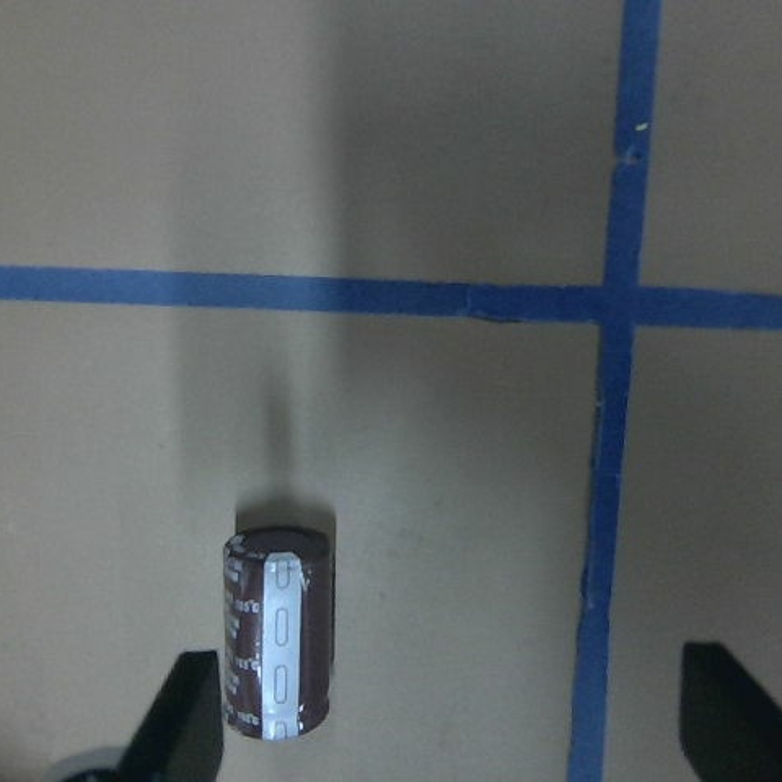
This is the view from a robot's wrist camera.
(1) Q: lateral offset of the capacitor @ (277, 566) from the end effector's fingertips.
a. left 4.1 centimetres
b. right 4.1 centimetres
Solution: a
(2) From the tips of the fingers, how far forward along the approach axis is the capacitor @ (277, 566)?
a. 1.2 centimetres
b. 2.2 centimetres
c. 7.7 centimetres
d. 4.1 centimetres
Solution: d
